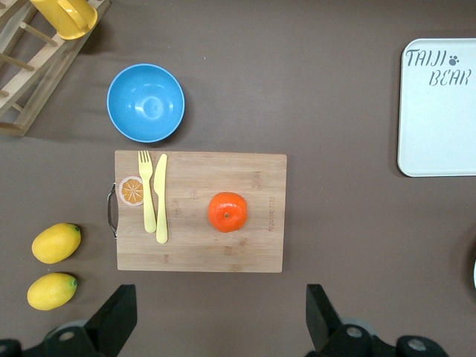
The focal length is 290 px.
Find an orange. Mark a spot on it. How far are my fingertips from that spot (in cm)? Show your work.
Where the fingertips would meet: at (222, 290), depth ~ 16.4 cm
Orange: at (227, 207), depth ~ 50.9 cm
Ahead = object depth - fingertip depth = 50.9 - 16.4 = 34.5 cm
Right of the fingertips ~ -1.3 cm
Down from the fingertips ~ -1.6 cm
Straight-line distance = sqrt(ahead**2 + right**2 + down**2) = sqrt(34.5**2 + (-1.3)**2 + (-1.6)**2) = 34.6 cm
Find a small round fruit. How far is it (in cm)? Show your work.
Location: (55, 288)
Edges: (44, 276), (59, 306)
Apparent size = sqrt((59 - 44)**2 + (306 - 276)**2) = 34 px
Physical size ~ 6.3 cm
Distance = focal length * physical size / apparent size = 290 * 6.3 / 34 = 53.7 cm
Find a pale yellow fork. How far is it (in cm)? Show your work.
Location: (146, 170)
Edges: (144, 150), (151, 232)
Apparent size = sqrt((151 - 144)**2 + (232 - 150)**2) = 82 px
Physical size ~ 15.9 cm
Distance = focal length * physical size / apparent size = 290 * 15.9 / 82 = 56.2 cm
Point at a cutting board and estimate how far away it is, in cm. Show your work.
Location: (195, 247)
Edges: (118, 209), (284, 214)
Apparent size = sqrt((284 - 118)**2 + (214 - 209)**2) = 166 px
Physical size ~ 32.4 cm
Distance = focal length * physical size / apparent size = 290 * 32.4 / 166 = 56.6 cm
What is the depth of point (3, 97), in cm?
46.2
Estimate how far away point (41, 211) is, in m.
0.568
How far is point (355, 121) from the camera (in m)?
0.567
